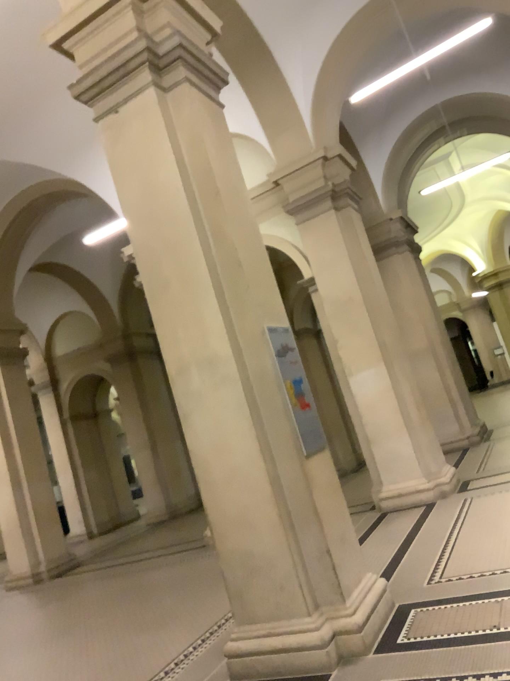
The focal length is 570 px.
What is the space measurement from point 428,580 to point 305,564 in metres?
1.20

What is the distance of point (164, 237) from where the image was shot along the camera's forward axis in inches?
154

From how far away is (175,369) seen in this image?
3881 millimetres

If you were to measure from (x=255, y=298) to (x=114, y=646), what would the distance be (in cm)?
302

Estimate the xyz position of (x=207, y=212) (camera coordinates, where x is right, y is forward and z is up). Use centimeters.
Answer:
(-32, 391, 82)

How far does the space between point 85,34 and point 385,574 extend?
4.73 metres

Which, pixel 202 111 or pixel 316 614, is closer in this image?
pixel 316 614

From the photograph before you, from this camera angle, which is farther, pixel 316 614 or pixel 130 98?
pixel 130 98

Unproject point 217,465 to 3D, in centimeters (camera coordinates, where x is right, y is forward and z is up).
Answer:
(-23, 373, -86)

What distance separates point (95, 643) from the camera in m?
4.63

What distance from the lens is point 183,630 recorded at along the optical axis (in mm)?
4605

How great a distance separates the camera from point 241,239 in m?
3.97

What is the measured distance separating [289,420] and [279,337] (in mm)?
574

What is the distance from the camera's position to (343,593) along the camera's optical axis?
3568mm

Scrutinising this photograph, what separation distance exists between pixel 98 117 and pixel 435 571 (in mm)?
4208

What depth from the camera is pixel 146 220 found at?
4.01m

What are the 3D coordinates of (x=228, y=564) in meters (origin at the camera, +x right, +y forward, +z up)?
(-0.16, 3.68, -1.48)

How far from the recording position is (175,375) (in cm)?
388

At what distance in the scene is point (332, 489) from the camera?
12.6 feet

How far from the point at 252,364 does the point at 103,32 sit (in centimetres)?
268

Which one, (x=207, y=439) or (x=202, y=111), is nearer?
(x=207, y=439)
